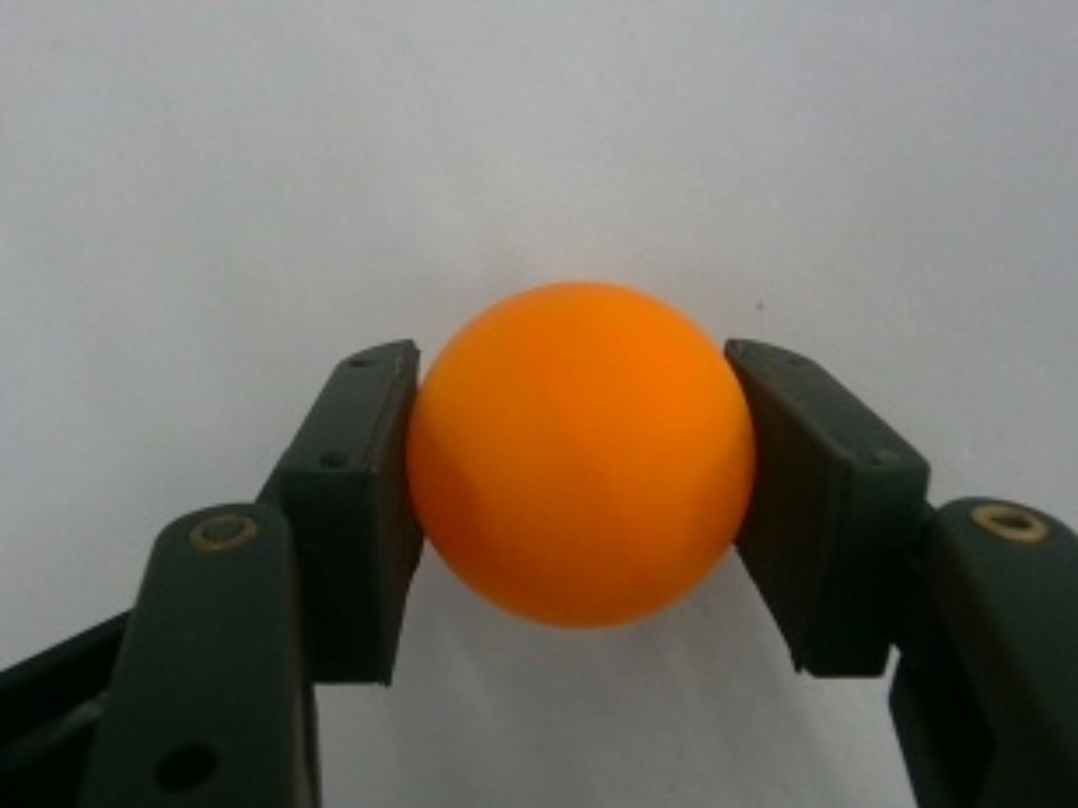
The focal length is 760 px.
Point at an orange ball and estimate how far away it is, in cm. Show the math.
Pixel: (582, 442)
Opposite edges: (461, 576), (703, 333)
Size in pixels = sqrt((703 - 461)^2 + (576 - 333)^2) = 343 px
Actual size: about 4.2 cm
Distance from the camera = focal length * actual size / size in pixels = 760 * 4.2 / 343 = 9.3 cm
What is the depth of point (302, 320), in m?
0.13
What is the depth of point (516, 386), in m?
0.09
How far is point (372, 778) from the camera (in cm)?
12.5
